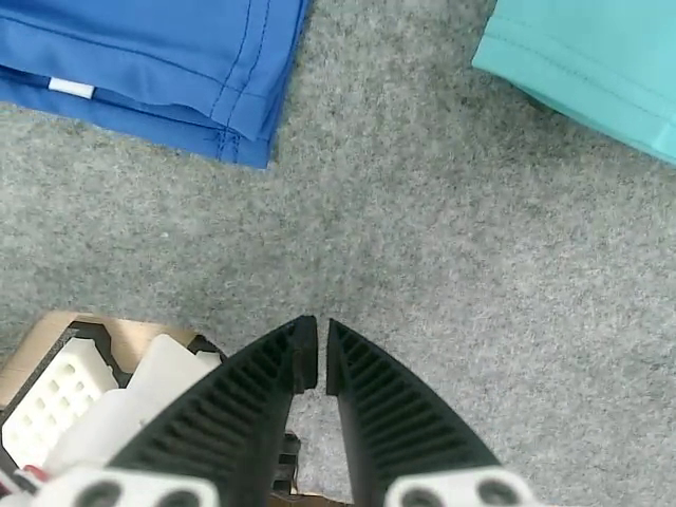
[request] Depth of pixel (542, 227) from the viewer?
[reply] That's 22.7 centimeters.
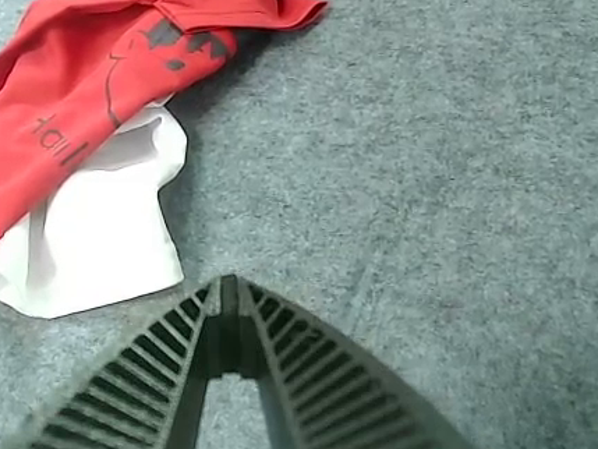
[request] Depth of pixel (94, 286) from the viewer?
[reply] That's 31.2 centimeters.
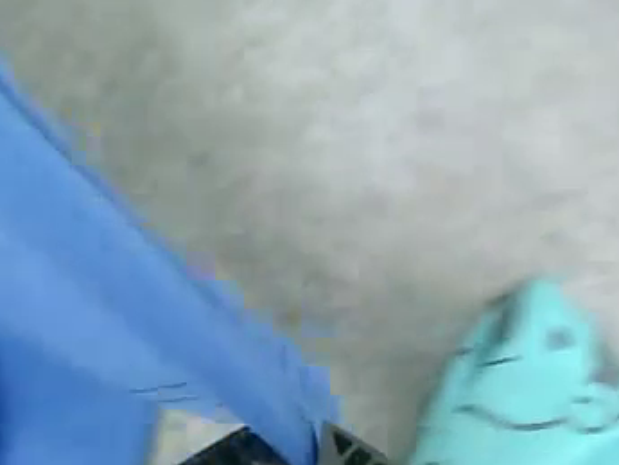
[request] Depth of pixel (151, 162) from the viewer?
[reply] That's 33.0 centimeters.
